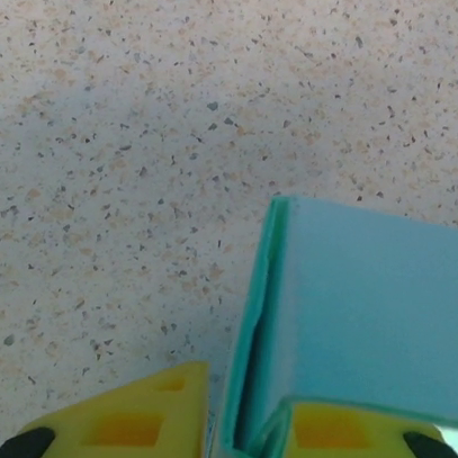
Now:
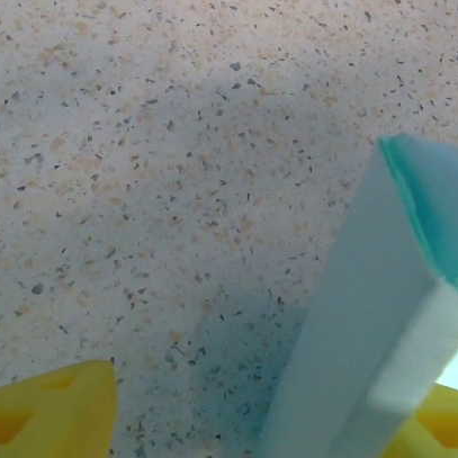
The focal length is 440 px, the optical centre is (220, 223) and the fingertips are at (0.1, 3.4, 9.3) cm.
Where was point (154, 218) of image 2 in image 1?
[123, 268]
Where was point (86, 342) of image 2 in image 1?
[52, 393]
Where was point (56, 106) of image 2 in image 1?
[32, 157]
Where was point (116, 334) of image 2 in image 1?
[81, 385]
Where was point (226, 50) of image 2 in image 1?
[204, 88]
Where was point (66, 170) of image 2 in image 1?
[40, 222]
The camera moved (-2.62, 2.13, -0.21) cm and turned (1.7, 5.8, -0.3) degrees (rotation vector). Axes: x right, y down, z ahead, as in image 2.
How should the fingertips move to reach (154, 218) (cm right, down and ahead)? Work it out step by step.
Same point in image 1: (123, 268)
Lens distortion: small
Without the rotation = (123, 268) rotated by (-1.7, -5.8, 0.3) degrees = (74, 282)
Disparity in x = 74 - 154 = -80 px
Pixels from centre = 74 - 220 = -146 px
Depth = (focal length * move right - pixels from centre * move ahead) / disparity = (440 * (-2.62) - (-146) * (-0.21)) / (-80) = (-1152.8 - 30.66) / (-80) = -1183.46 / (-80) = 14.8 cm
Right of the camera = (x - centre x) * depth / focal length = (154 - 220) * 14.8 / 440 = -2.2 cm
Down from the camera = (y - centre y) * depth / focal length = (218 - 223) * 14.8 / 440 = -0.2 cm
From the fingertips = (right, down, depth) - fingertips = (-2.2, -0.2, 14.8) - (0.1, 3.4, 9.3) = (-2.3, -3.6, 5.5) cm
Would the fingertips close on that exact spot? no
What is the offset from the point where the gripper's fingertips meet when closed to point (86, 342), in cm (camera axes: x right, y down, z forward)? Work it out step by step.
Same point in image 1: (52, 393)
Lens distortion: small
Without the rotation = (52, 393) rotated by (-1.7, -5.8, 0.3) degrees = (-5, 415)
Disparity in x = -5 - 86 = -91 px
Pixels from centre = -5 - 220 = -225 px
Depth = (focal length * move right - pixels from centre * move ahead) / disparity = (440 * (-2.62) - (-225) * (-0.21)) / (-91) = (-1152.8 - 47.25) / (-91) = -1200.05 / (-91) = 13.2 cm
Right of the camera = (x - centre x) * depth / focal length = (86 - 220) * 13.2 / 440 = -4.0 cm
Down from the camera = (y - centre y) * depth / focal length = (342 - 223) * 13.2 / 440 = 3.6 cm
From the fingertips = (right, down, depth) - fingertips = (-4.0, 3.6, 13.2) - (0.1, 3.4, 9.3) = (-4.1, 0.2, 3.9) cm
Would the fingertips close on that exact spot? no
